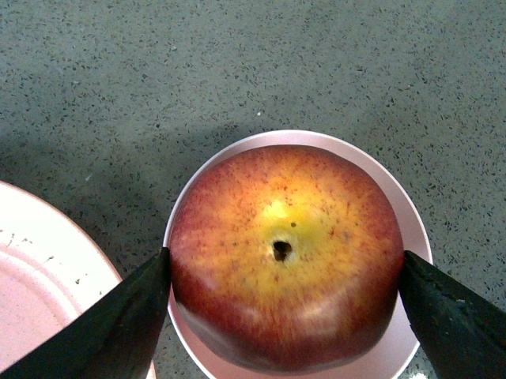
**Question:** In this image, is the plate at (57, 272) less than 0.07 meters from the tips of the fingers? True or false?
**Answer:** false

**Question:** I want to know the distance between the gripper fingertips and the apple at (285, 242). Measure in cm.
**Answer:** around 1.9 centimeters

